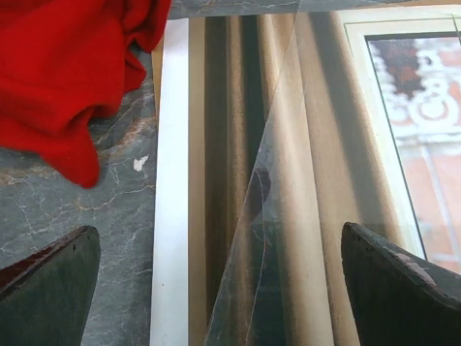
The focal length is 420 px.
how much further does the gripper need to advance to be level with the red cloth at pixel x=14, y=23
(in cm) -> 11cm.
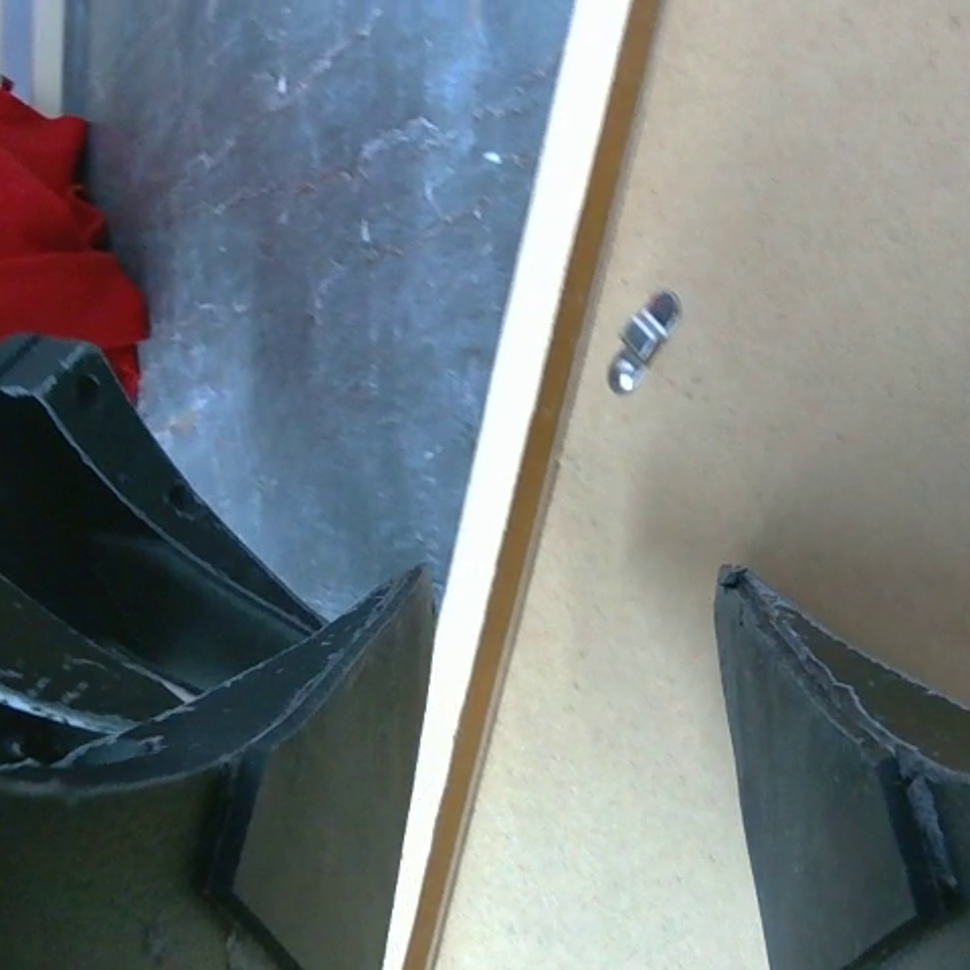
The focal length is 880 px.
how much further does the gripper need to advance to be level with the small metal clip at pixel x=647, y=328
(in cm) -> 5cm.
